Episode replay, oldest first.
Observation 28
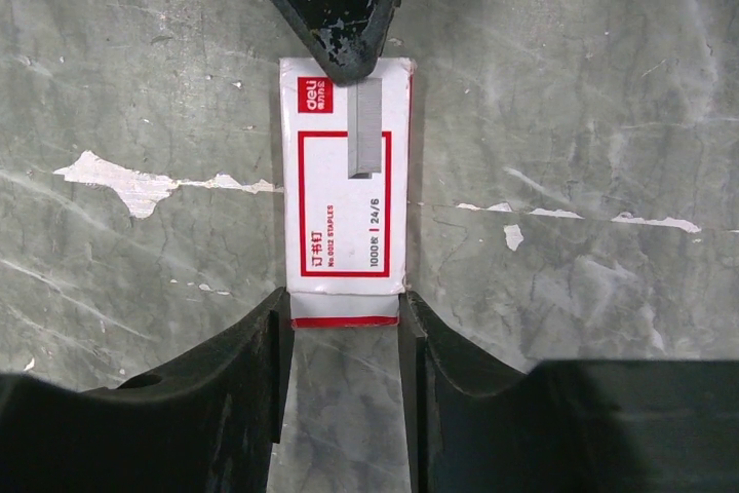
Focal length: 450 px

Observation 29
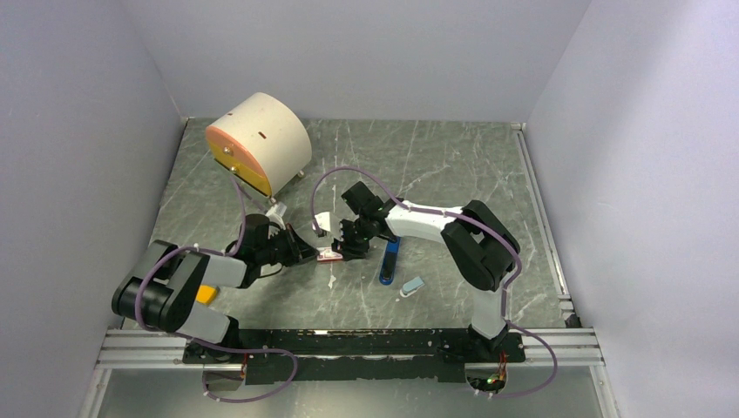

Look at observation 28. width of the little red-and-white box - 36 millimetres
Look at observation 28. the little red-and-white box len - 72 millimetres
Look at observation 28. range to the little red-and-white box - 131 millimetres
